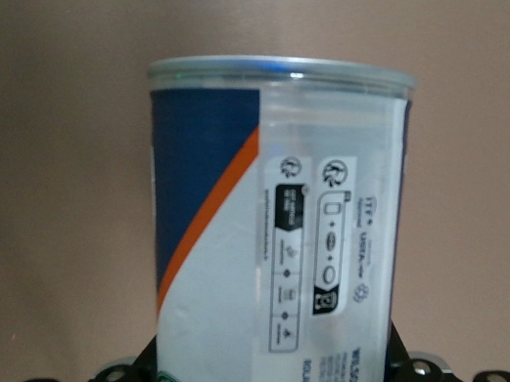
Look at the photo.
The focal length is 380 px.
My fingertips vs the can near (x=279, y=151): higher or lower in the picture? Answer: Lower.
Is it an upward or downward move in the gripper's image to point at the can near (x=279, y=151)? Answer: Up.
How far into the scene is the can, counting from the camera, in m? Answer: Approximately 0.089 m.
